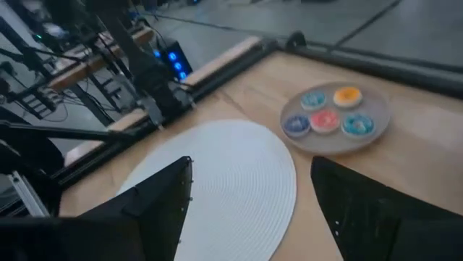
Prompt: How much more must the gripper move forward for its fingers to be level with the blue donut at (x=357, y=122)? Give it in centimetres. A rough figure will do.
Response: Still 28 centimetres.

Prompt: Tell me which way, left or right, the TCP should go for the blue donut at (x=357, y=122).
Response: The answer is right.

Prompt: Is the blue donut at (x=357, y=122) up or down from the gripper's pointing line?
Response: Go down.

